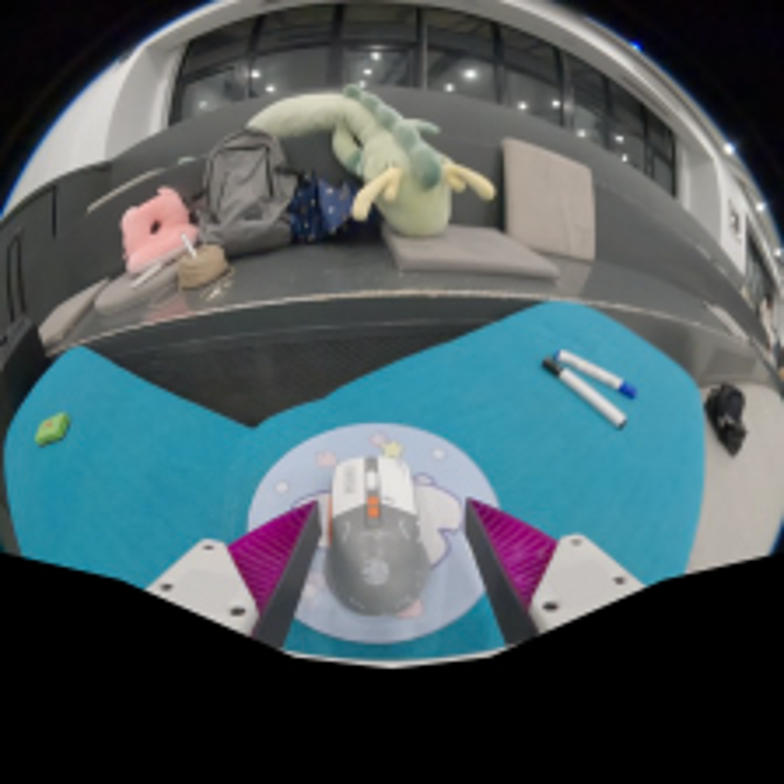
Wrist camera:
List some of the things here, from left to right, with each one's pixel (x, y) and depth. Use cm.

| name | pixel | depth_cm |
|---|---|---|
| brown pouch | [208, 264] | 62.2 |
| gray backpack | [246, 194] | 69.0 |
| dark blue patterned bag | [316, 211] | 78.4 |
| gray computer mouse | [376, 565] | 15.6 |
| beige seat cushion | [463, 246] | 76.5 |
| beige seat cushion | [547, 197] | 89.7 |

